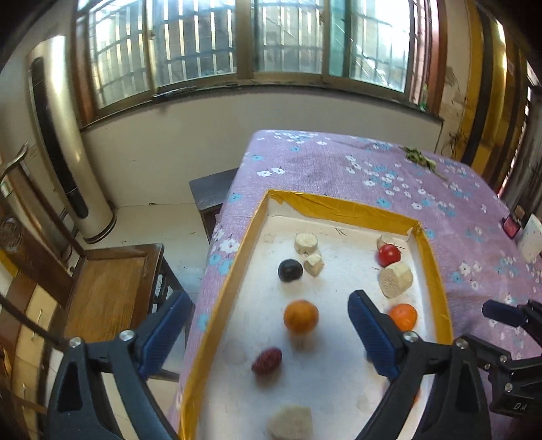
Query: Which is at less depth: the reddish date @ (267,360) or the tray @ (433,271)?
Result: the reddish date
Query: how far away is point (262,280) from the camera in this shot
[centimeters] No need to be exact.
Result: roughly 22 cm
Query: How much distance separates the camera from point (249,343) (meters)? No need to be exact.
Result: roughly 0.17 m
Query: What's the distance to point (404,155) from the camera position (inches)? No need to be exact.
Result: roughly 20 in
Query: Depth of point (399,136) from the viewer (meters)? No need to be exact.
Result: roughly 1.08 m
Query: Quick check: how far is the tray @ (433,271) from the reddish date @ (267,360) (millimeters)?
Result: roughly 213 mm
